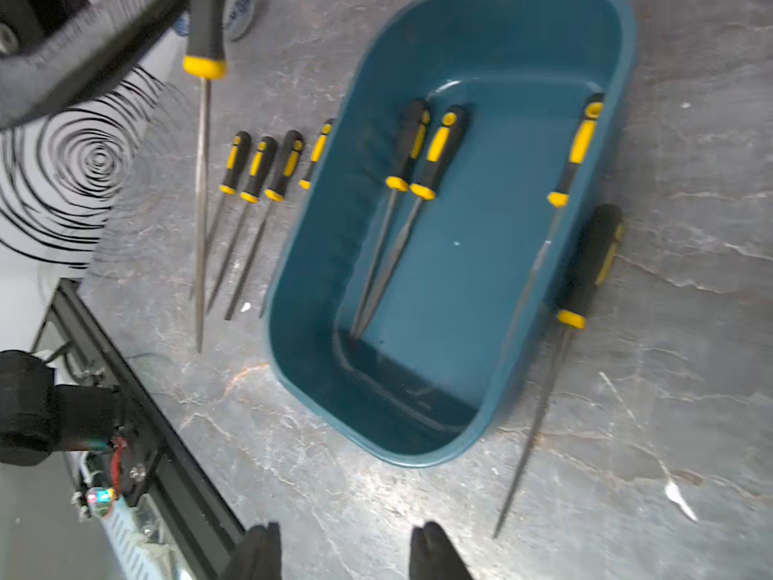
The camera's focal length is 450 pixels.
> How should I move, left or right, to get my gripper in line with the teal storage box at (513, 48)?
The side of the gripper that the teal storage box at (513, 48) is on is the right.
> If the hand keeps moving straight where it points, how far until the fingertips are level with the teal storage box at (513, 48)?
In the pointing direction, the distance still to close between the jaws and the teal storage box at (513, 48) is 25.0 cm.
